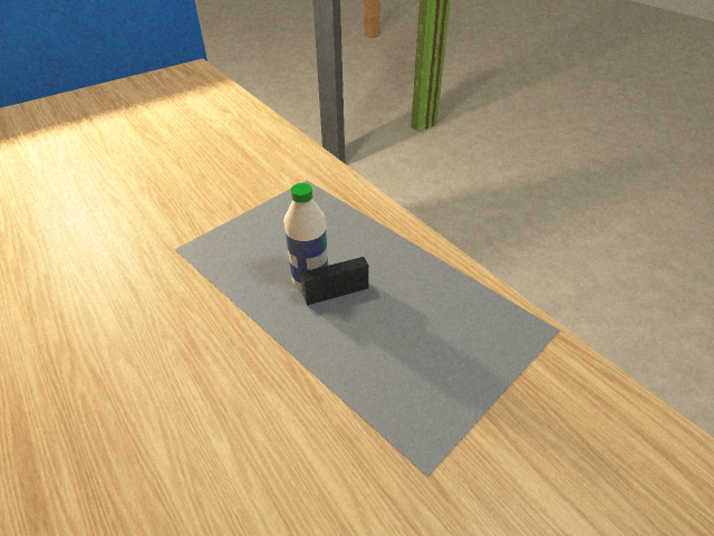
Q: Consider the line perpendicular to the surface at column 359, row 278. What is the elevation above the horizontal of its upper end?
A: 0°.
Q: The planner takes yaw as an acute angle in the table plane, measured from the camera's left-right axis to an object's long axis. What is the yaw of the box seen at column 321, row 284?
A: 20°.
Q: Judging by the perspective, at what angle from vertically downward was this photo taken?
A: 47°.
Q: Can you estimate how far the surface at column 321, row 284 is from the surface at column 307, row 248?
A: 0.06 metres.
